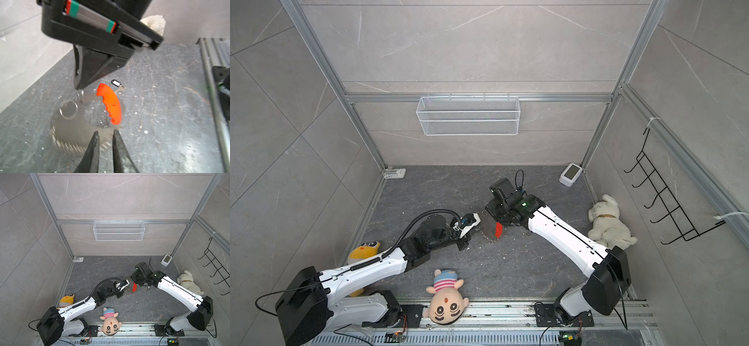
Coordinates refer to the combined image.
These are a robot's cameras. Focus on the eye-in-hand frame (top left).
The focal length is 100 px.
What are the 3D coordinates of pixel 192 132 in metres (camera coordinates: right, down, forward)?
(0.193, 0.108, 0.269)

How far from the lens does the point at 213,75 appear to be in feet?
1.21

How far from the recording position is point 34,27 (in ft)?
1.42

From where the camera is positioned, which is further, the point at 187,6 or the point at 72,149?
the point at 187,6

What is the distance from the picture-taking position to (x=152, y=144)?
0.854ft

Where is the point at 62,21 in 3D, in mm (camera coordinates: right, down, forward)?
(-25, -29, 43)

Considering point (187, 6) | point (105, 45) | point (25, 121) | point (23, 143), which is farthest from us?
point (187, 6)

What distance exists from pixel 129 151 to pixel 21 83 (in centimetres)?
55.1

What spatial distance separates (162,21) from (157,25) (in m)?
0.03

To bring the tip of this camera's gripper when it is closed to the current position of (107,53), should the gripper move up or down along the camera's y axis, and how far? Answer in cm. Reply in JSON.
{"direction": "up", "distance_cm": 7.0}

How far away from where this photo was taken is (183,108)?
0.31 meters

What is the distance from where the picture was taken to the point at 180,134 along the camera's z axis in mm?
269

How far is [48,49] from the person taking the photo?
51.6cm

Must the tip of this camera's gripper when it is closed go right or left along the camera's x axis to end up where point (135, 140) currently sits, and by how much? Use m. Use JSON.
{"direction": "right", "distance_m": 0.062}

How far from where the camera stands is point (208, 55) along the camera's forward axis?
0.44 metres

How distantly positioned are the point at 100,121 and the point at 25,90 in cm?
42.1

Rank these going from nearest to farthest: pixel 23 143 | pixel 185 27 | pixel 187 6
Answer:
pixel 23 143 < pixel 187 6 < pixel 185 27

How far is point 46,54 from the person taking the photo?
1.675 ft

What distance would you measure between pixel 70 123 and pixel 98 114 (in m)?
0.10

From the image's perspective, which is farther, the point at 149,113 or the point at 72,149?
the point at 149,113

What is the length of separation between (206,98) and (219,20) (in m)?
0.38

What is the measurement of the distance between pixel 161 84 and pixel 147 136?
184 mm

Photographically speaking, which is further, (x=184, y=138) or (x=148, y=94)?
(x=148, y=94)

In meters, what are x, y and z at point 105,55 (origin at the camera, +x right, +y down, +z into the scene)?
(-0.008, -0.023, 0.076)

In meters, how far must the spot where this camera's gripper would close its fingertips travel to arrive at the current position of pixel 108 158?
0.19

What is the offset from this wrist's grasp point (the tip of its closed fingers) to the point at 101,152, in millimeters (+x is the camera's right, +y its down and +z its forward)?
(-28, 113, 161)

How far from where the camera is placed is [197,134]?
26.7cm
